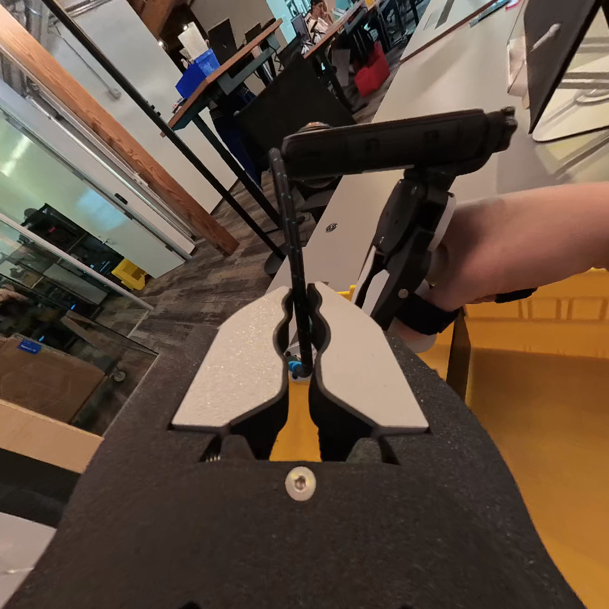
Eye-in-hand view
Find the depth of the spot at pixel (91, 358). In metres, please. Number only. 3.22
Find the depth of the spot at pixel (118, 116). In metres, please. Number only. 3.84
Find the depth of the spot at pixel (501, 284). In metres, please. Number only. 0.15
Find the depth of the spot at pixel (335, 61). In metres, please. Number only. 4.15
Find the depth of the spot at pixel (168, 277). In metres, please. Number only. 4.12
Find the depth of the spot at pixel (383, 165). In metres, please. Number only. 0.15
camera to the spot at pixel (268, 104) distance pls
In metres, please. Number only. 1.05
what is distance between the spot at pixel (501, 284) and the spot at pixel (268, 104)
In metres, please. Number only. 1.24
